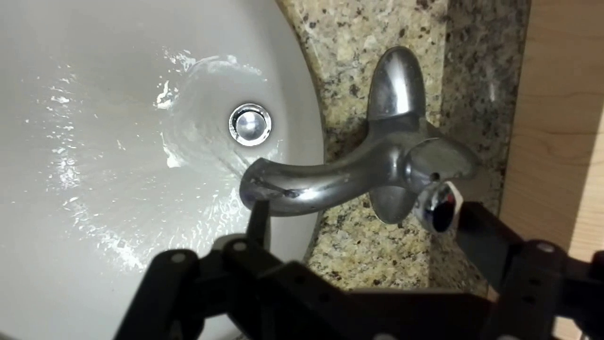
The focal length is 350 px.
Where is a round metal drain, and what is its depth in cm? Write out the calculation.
Position in the image: (250, 124)
Edge pixels: (250, 103), (250, 146)
Apparent span = 146 − 103 = 43 px
Actual span ≈ 5.3 cm
Depth = focal length × actual span ÷ apparent span = 350 × 5.3 ÷ 43 = 43.1 cm
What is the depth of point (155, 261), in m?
0.106
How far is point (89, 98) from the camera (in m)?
0.357
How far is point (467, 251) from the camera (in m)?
0.151
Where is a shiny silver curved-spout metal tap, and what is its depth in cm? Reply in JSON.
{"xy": [406, 164], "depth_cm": 24.7}
